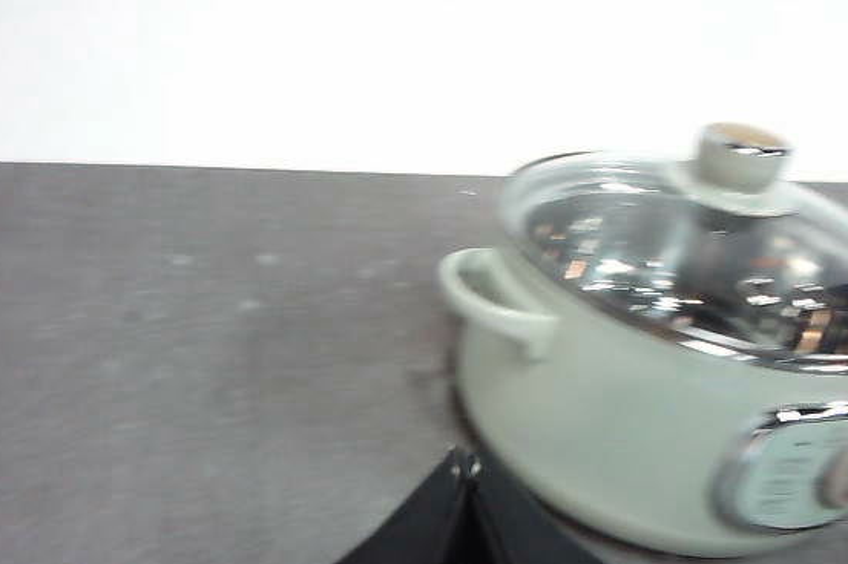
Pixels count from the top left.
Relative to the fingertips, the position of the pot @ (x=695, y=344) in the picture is higher.
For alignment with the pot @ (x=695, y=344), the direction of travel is right.
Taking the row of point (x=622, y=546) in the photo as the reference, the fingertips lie above it.
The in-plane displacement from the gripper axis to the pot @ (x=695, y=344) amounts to 0.094 m right and 0.034 m down.
